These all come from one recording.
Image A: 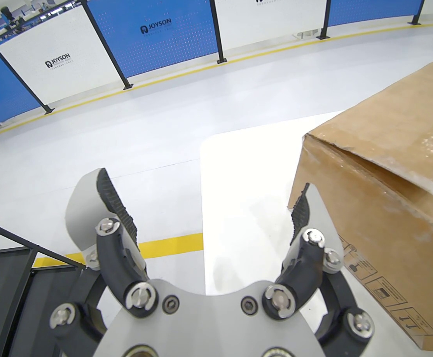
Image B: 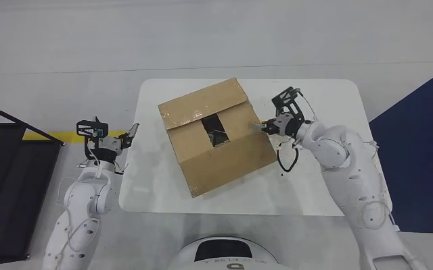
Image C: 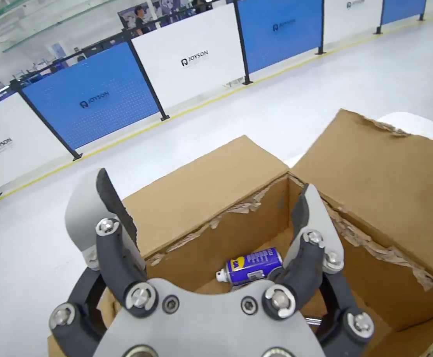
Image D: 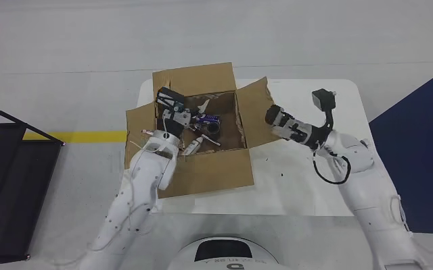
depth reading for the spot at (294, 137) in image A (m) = 0.4
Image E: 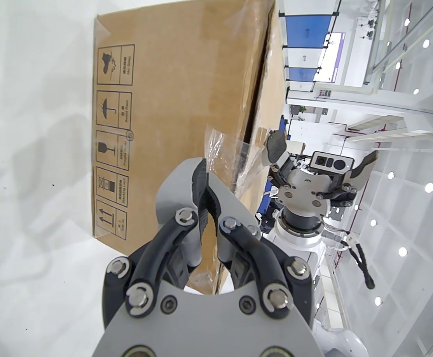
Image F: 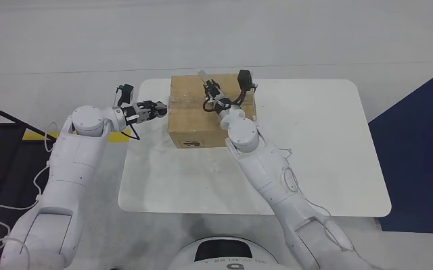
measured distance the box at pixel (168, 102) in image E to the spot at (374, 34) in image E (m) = 7.3
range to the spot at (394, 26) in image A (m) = 2.5
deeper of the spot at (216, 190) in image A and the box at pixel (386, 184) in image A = spot at (216, 190) in image A
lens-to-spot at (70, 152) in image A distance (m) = 1.8
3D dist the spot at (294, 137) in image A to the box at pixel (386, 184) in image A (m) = 0.3
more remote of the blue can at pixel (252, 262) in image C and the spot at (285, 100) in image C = spot at (285, 100) in image C
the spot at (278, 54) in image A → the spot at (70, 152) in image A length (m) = 2.8
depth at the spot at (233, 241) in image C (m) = 0.3
